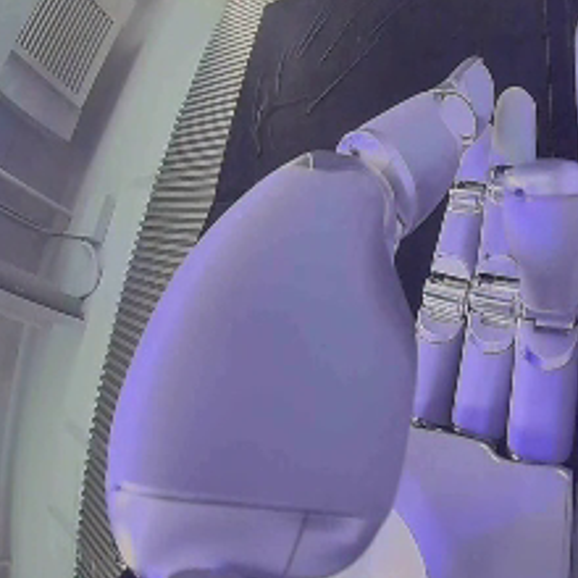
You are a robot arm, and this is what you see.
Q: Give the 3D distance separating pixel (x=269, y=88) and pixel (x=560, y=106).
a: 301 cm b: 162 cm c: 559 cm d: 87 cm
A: d
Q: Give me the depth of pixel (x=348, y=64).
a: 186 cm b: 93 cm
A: b
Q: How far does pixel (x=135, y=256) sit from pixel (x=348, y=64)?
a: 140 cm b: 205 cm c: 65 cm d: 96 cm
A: d
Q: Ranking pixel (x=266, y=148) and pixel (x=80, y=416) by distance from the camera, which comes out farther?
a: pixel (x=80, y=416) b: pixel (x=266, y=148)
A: a
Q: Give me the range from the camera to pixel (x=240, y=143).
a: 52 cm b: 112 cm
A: b
